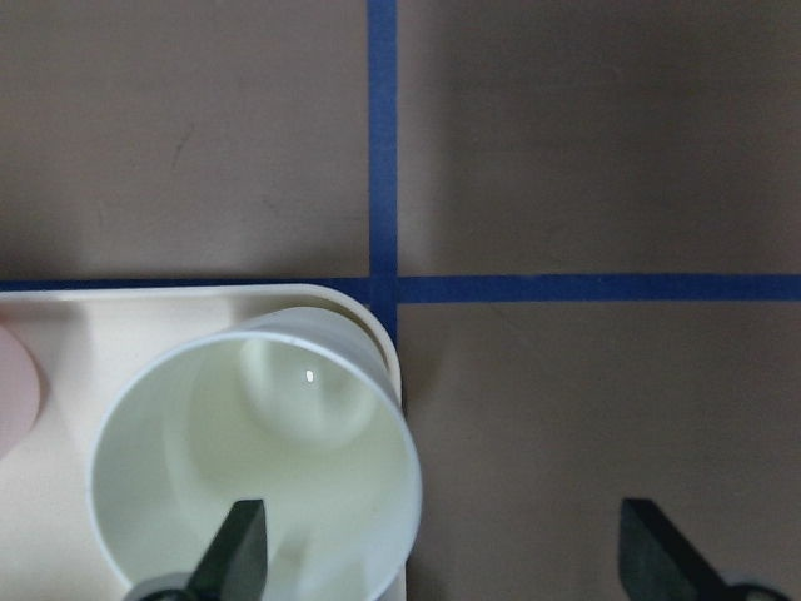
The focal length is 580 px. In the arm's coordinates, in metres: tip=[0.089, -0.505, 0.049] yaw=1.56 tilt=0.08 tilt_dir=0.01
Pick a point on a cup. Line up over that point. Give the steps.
Cup: pixel (277, 407)
Going straight down, the gripper lands at: (437, 431)
Gap right in the picture ≈ -0.058 m
Gap up in the picture ≈ 0.011 m
Picture right, in the arm's axes = (cos(yaw), sin(yaw)) = (cos(1.56), sin(1.56)) = (0.011, 1.000)
Picture up, in the arm's axes = (-sin(yaw), cos(yaw)) = (-1.000, 0.011)
Move = gap right × picture right + gap up × picture up = -0.058 × (0.011, 1.000) + 0.011 × (-1.000, 0.011) = (-0.012, -0.058) m
New position = tip + move = (0.089, -0.505) + (-0.012, -0.058) = (0.077, -0.563) m
Distance to move = √((-0.012)² + (-0.058)²) = 0.059 m
Lined up before moving (within 0.02 m)? 0.059 ≥ 0.02, so no
